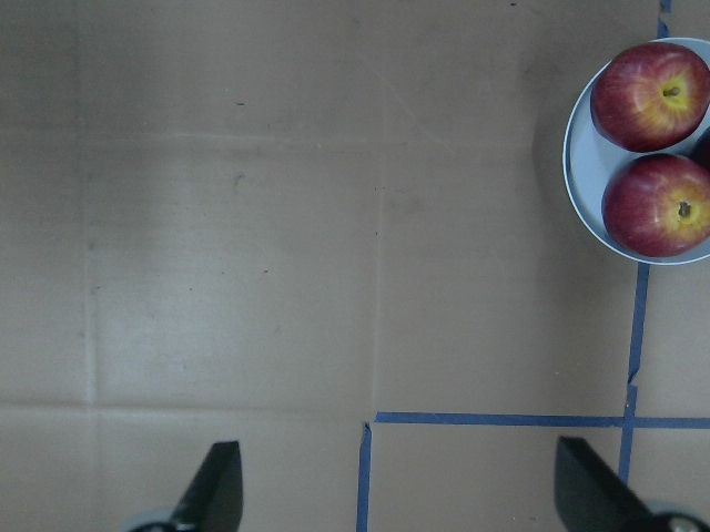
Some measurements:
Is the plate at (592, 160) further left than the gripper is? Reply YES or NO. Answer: NO
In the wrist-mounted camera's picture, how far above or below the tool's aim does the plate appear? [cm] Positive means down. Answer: -12.2
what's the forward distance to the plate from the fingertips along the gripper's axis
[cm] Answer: 28.1
